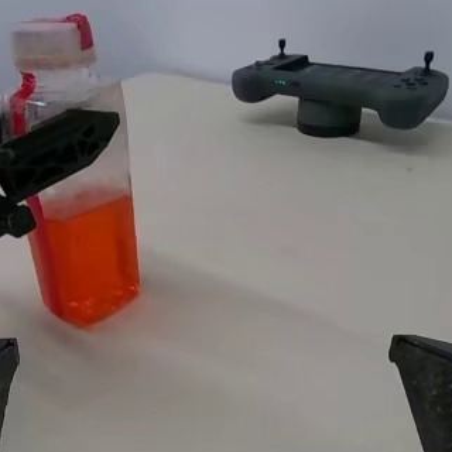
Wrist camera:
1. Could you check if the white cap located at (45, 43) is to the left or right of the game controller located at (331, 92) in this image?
left
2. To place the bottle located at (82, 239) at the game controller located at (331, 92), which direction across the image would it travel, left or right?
right
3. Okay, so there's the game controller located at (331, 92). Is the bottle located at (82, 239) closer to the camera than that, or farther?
closer
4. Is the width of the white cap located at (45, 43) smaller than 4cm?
Yep.
